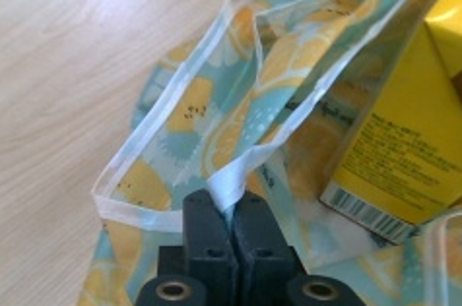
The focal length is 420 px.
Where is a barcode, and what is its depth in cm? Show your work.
Position in the image: (375, 219)
Opposite edges: (324, 192), (406, 236)
Size in pixels = sqrt((406 - 324)**2 + (236 - 192)**2) = 93 px
Physical size ~ 3.7 cm
Distance from the camera = focal length * physical size / size in pixels = 420 * 3.7 / 93 = 16.7 cm
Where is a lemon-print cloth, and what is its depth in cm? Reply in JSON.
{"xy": [455, 301], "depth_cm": 14.3}
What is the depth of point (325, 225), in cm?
19.2
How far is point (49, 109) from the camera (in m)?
0.230
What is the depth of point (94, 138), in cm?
22.1
